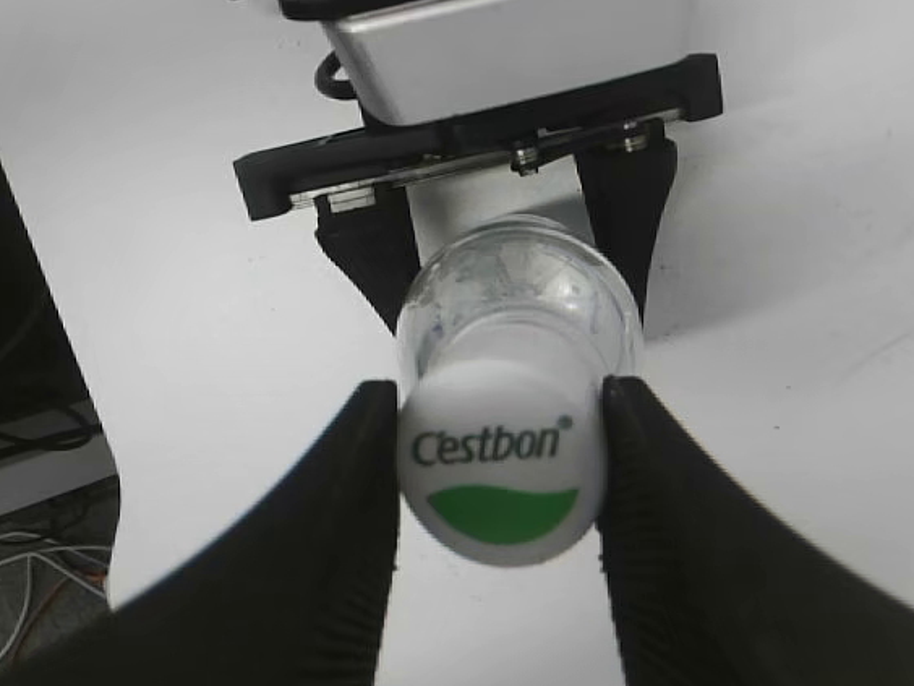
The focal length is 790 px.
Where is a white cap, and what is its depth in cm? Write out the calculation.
Position in the image: (501, 461)
Endpoints: (501, 321), (501, 565)
Apparent size = 565 − 321 = 244 px
Physical size ≈ 3.4 cm
Depth = focal length × physical size ÷ apparent size = 790 × 3.4 ÷ 244 = 11.0 cm
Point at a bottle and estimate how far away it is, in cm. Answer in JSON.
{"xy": [516, 320], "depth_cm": 12.1}
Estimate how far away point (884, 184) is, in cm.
27.4
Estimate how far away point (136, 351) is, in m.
0.306
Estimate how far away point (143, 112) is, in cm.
29.5
